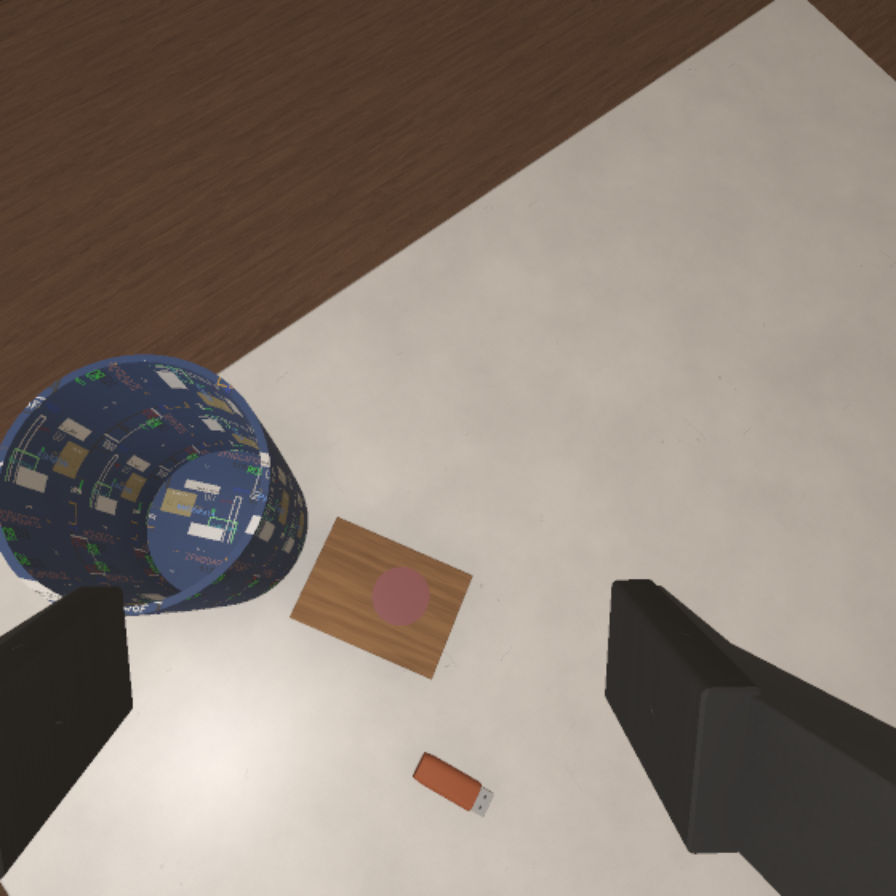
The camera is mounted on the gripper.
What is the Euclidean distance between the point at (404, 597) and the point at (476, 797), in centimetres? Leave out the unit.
12.5
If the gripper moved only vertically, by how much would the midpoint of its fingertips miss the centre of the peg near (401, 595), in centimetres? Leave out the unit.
1.6
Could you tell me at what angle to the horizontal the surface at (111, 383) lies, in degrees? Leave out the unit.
90
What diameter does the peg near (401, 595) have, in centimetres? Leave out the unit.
3.4
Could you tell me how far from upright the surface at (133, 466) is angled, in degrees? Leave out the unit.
2
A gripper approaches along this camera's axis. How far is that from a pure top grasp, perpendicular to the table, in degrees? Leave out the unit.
16
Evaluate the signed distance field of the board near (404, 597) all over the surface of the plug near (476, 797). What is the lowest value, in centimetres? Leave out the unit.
4.2
